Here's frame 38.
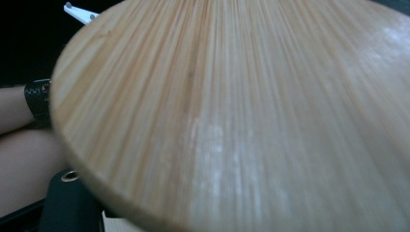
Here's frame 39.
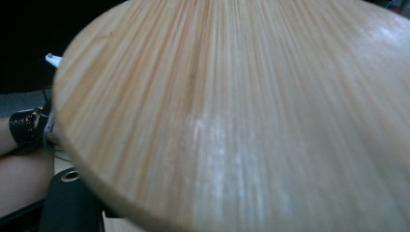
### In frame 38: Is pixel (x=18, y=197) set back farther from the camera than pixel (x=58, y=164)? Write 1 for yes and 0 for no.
0

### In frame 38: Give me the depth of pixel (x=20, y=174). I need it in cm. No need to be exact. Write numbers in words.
thirty-two centimetres

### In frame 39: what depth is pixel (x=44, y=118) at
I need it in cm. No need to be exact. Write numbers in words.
thirty-five centimetres

